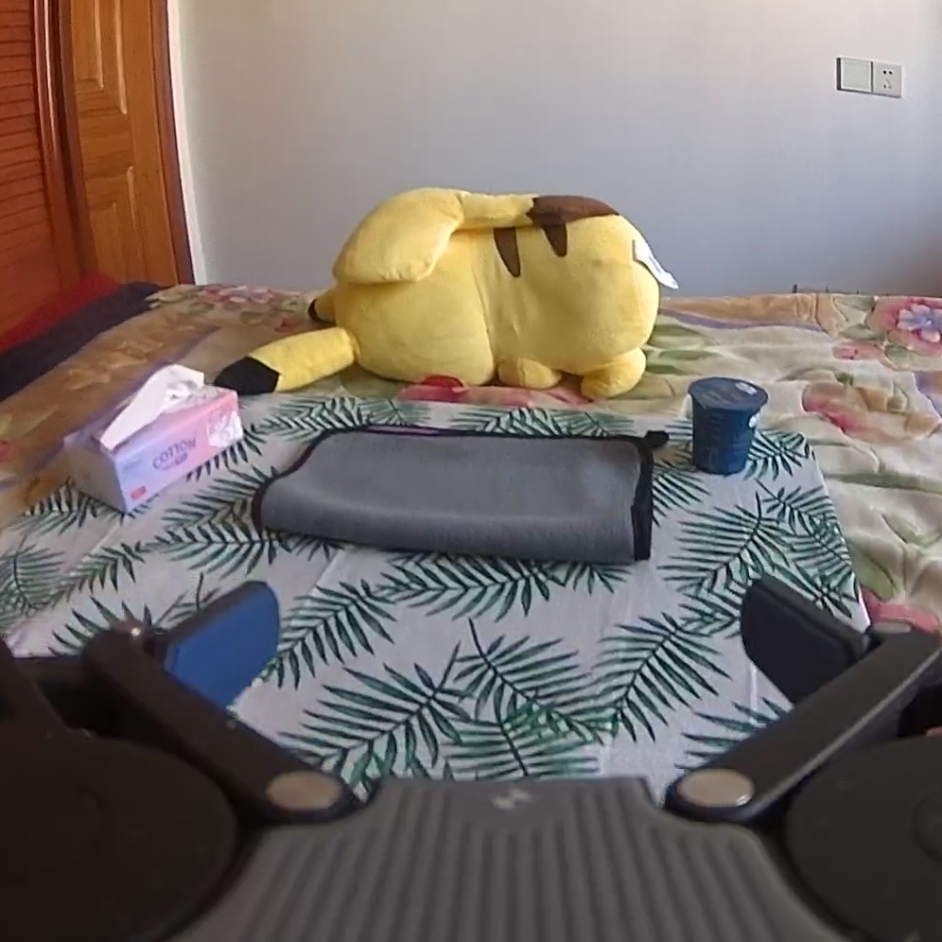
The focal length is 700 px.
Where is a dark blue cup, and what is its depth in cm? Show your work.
Pixel: (727, 404)
Opposite edges: (728, 378), (728, 475)
Size in pixels = 475 - 378 = 97 px
Real size ≈ 8.1 cm
Depth = focal length · real size / size in pixels = 700 · 8.1 / 97 = 58.5 cm
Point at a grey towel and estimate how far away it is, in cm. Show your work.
Pixel: (407, 489)
Opposite edges: (260, 491), (651, 498)
Size in pixels = √((651 - 260)² + (498 - 491)²) = 391 px
Real size ≈ 29.5 cm
Depth = focal length · real size / size in pixels = 700 · 29.5 / 391 = 52.8 cm
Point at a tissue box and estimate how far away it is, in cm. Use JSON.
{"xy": [123, 477], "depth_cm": 51.2}
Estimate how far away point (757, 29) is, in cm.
141.3
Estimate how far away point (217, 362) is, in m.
0.87
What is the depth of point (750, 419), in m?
0.55
